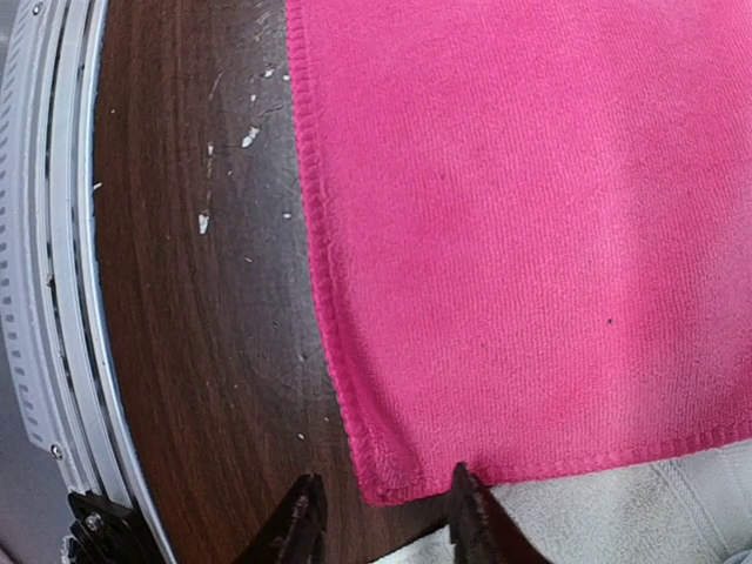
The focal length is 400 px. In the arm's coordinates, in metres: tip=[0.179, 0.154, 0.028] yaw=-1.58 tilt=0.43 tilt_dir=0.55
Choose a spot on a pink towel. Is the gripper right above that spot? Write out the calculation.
Pink towel: at (525, 170)
Where the gripper would land: (401, 464)
Gap right in the image: about 0.033 m
Gap up in the image: about 0.081 m
Image right, in the arm's axes = (cos(yaw), sin(yaw)) = (cos(-1.58), sin(-1.58)) = (-0.009, -1.000)
Image up, in the arm's axes = (-sin(yaw), cos(yaw)) = (1.000, -0.009)
Move = gap right * image right + gap up * image up = 0.033 * (-0.009, -1.000) + 0.081 * (1.000, -0.009) = (0.081, -0.034) m
Goal = tip + move = (0.179, 0.154) + (0.081, -0.034) = (0.260, 0.120) m
Length of the move = sqrt(0.081^2 + (-0.034)^2) = 0.088 m
Lined up (within 0.02 m)? 0.088 >= 0.02, so no
